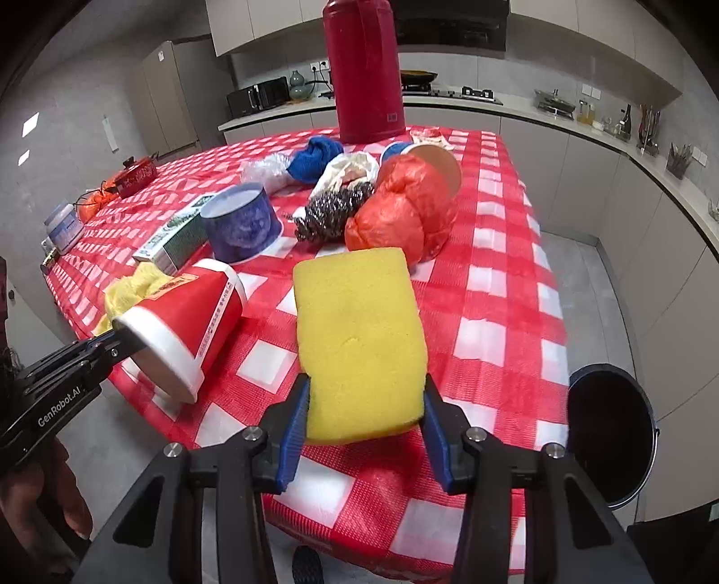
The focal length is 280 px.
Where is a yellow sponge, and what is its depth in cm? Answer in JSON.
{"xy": [360, 337], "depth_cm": 12.0}
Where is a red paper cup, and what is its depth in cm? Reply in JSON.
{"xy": [183, 325], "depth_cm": 13.2}
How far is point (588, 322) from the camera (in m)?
1.088
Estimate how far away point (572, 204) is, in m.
1.314
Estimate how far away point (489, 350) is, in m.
0.152
